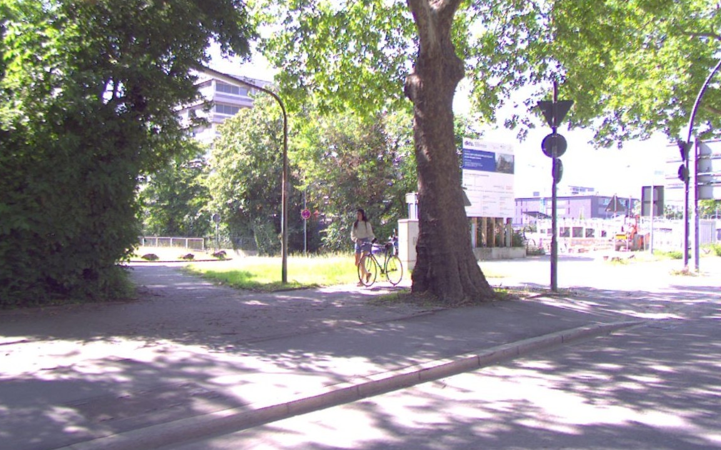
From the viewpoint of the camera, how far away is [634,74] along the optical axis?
2825 centimetres

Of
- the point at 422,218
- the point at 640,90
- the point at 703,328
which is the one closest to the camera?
the point at 703,328

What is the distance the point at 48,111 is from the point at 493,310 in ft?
25.2

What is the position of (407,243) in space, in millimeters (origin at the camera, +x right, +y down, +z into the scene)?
(1222, 493, 17360)

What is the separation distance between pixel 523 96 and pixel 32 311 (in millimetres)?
17753

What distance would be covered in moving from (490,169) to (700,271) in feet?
51.4

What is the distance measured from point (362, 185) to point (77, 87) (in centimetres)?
2811

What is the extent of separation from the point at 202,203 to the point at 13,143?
145ft

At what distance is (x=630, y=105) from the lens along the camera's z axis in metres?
27.5

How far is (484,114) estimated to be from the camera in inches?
789

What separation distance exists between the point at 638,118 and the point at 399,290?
858 inches

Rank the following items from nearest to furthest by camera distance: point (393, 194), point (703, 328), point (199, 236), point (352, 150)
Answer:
point (703, 328) → point (352, 150) → point (393, 194) → point (199, 236)

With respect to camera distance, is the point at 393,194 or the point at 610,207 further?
the point at 393,194

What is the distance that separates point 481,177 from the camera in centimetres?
3673

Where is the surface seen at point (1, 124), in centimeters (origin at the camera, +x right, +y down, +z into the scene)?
(-522, -143, 838)

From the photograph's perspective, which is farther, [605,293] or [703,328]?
[605,293]

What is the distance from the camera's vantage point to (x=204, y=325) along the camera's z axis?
8.28m

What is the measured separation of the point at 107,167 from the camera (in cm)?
923

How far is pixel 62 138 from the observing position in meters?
8.68

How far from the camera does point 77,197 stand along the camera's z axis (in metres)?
9.37

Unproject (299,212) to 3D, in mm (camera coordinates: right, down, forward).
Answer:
(-4326, -873, 43349)

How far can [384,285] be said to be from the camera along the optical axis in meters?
13.3
